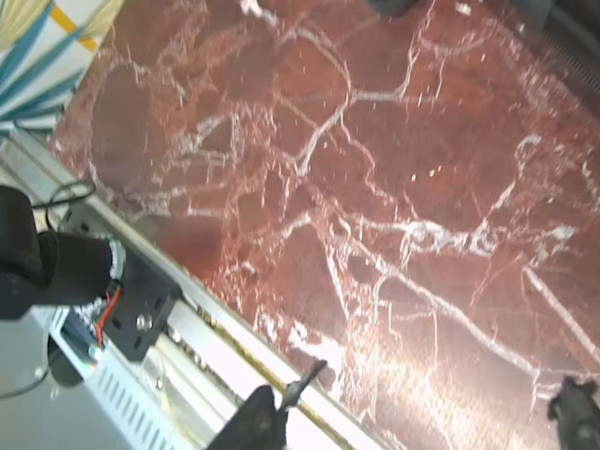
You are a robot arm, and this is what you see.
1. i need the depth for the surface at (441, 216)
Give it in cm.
31.7 centimeters
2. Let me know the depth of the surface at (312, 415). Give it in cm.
35.8 centimeters
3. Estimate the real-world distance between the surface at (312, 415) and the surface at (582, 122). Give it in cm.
27.6 centimeters
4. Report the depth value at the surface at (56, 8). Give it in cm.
67.3 centimeters
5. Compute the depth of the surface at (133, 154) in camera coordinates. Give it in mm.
551 millimeters
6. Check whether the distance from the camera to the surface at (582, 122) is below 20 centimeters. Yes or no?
no
